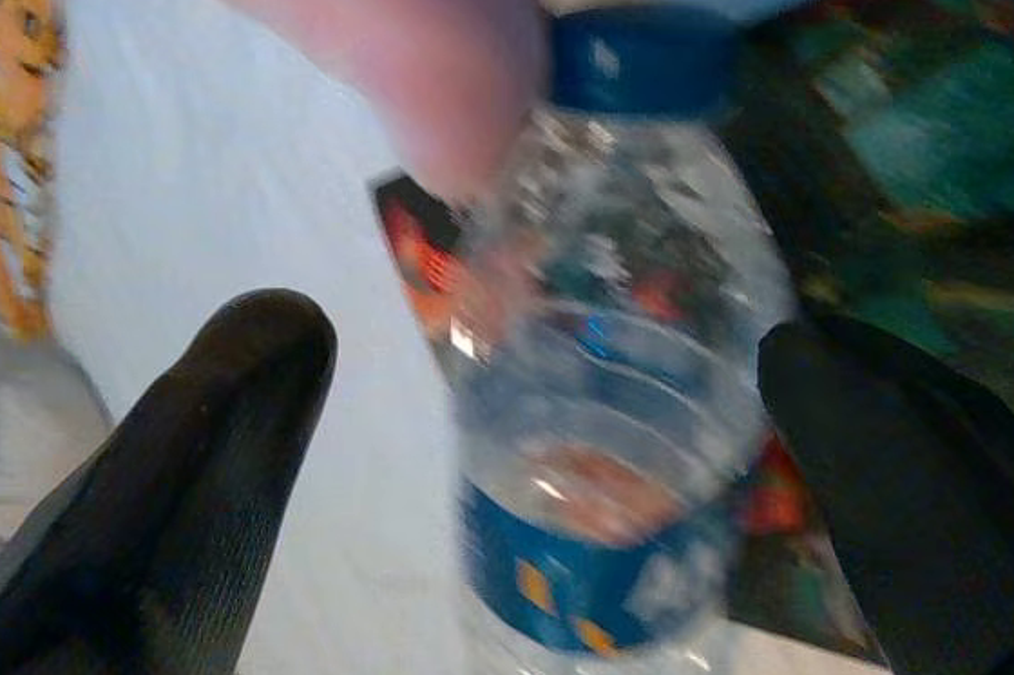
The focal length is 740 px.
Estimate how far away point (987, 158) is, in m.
0.103
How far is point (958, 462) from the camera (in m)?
0.066
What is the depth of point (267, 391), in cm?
8.1
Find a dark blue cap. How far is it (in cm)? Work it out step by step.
Location: (641, 60)
Opposite edges: (553, 62), (730, 62)
Span in pixels = 730 - 553 = 177 px
True span: about 2.5 cm
Distance from the camera = focal length * true span / span in pixels = 740 * 2.5 / 177 = 10.5 cm
